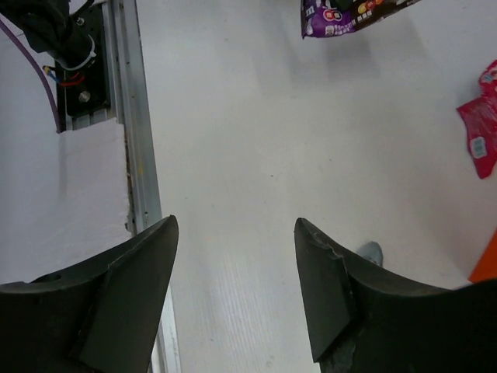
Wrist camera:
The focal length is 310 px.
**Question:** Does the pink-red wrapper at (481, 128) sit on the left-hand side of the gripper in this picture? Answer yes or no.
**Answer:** no

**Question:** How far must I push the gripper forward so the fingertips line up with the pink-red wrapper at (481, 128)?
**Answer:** approx. 17.5 cm

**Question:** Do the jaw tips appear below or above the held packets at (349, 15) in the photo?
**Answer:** below

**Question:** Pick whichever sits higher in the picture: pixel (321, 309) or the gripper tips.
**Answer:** the gripper tips

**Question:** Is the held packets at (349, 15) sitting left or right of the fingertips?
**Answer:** right

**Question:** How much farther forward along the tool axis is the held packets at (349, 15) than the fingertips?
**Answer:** approx. 23.3 cm

